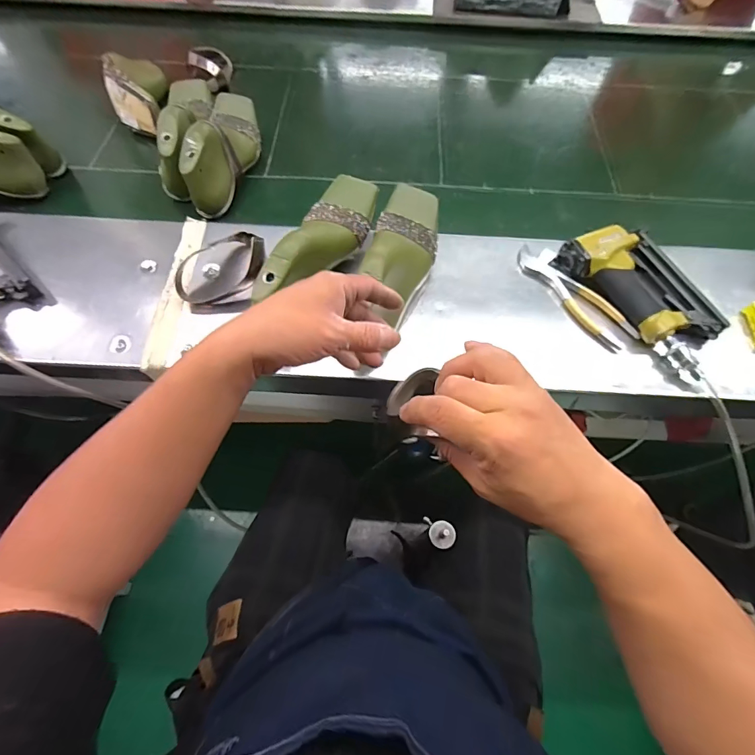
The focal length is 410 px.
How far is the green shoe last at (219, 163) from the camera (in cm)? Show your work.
Endpoints: (251, 100), (190, 201)
Actual size ≈ 19.0 cm
Size in pixels = sqrt((251 - 190)^2 + (201 - 100)^2) = 118 px
Distance from the camera = focal length * actual size / size in pixels = 410 * 19.0 / 118 = 66.0 cm
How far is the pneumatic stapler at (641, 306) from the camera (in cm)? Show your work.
Endpoints: (551, 259), (702, 379)
Actual size ≈ 25.7 cm
Size in pixels = sqrt((702 - 551)^2 + (379 - 259)^2) = 193 px
Distance from the camera = focal length * actual size / size in pixels = 410 * 25.7 / 193 = 54.6 cm
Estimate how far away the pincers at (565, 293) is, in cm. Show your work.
Endpoints: (519, 250), (623, 346)
Actual size ≈ 19.3 cm
Size in pixels = sqrt((623 - 519)^2 + (346 - 250)^2) = 142 px
Distance from the camera = focal length * actual size / size in pixels = 410 * 19.3 / 142 = 55.7 cm
